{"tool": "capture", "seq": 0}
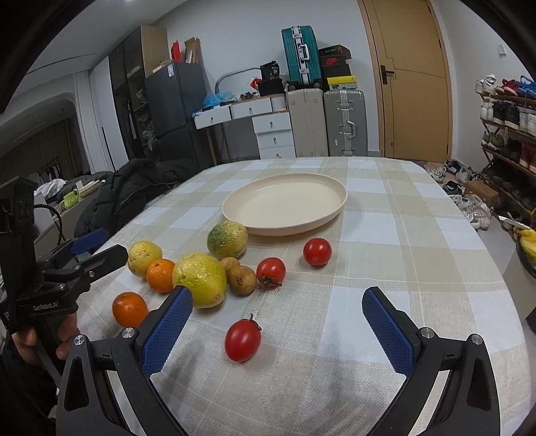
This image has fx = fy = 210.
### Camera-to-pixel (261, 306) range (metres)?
0.179 meters

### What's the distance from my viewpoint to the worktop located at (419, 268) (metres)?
0.180 meters

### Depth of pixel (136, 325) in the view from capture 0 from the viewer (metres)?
0.152 meters

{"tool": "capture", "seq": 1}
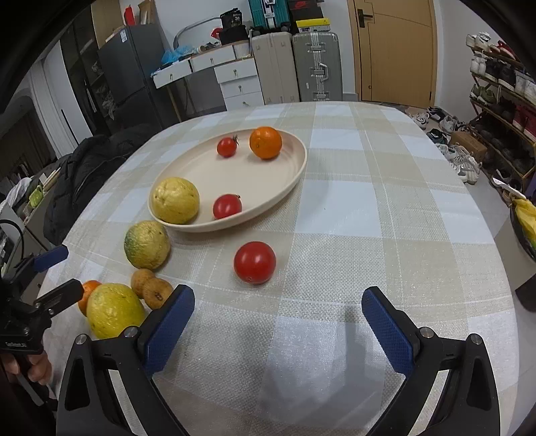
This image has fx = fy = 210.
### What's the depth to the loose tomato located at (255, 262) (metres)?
0.134 meters

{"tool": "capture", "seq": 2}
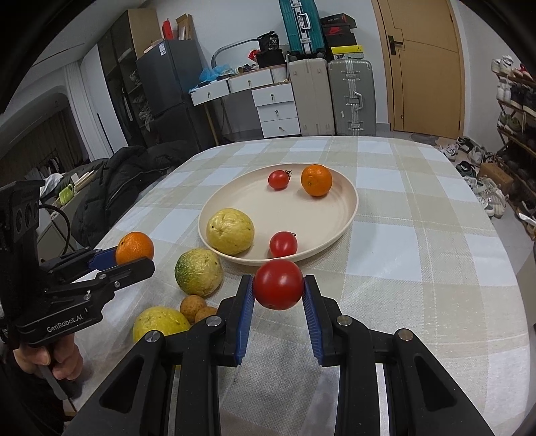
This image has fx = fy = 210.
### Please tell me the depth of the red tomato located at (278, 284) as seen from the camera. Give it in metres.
0.106 meters

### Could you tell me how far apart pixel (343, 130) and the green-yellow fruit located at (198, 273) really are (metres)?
1.758 meters

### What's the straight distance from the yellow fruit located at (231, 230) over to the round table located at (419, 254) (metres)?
0.190 meters

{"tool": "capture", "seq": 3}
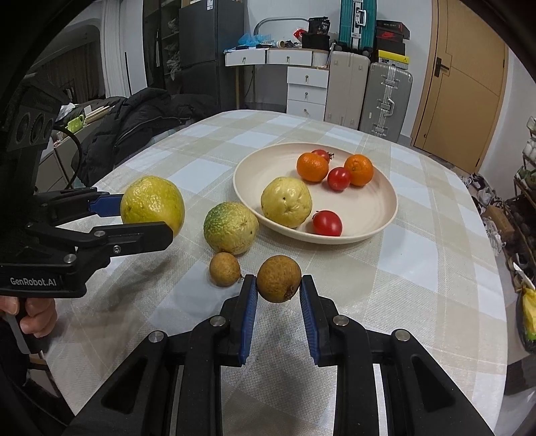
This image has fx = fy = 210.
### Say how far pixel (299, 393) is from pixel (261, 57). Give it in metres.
2.060 meters

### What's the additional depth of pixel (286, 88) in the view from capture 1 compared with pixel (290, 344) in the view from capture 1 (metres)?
1.294 meters

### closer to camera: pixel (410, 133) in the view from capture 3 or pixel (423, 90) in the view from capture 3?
Pixel (423, 90) in the view from capture 3

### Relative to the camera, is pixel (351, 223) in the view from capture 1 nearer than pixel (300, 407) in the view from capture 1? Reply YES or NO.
NO

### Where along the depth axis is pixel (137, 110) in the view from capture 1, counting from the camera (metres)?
1.583 meters

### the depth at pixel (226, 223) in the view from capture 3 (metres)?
0.153 meters

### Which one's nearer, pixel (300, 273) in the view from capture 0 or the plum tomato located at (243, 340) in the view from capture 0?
The plum tomato located at (243, 340) in the view from capture 0

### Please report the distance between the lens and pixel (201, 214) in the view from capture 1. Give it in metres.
0.208 meters

